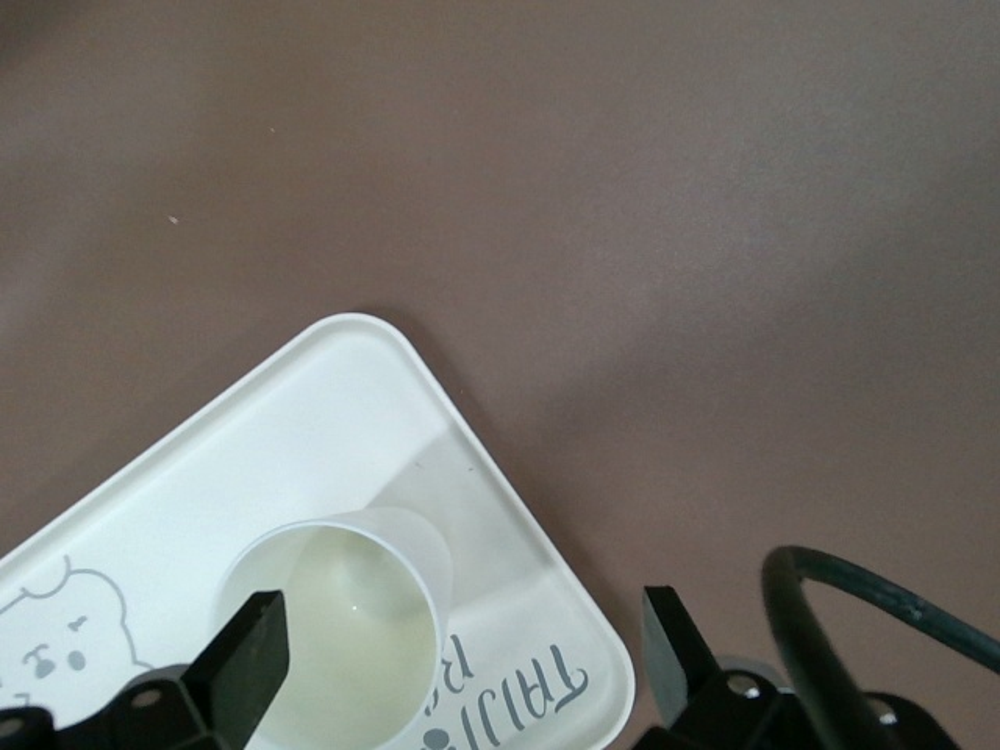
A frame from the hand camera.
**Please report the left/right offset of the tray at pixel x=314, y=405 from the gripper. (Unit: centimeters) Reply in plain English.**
Roughly 7.5 centimetres to the left for the tray at pixel x=314, y=405.

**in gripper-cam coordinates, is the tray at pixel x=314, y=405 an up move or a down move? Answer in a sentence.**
It has to go up to point at the tray at pixel x=314, y=405.

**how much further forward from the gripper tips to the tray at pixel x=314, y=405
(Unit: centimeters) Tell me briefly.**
11.8 centimetres forward.

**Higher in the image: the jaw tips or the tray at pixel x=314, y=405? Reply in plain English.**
The tray at pixel x=314, y=405 is higher in the image.

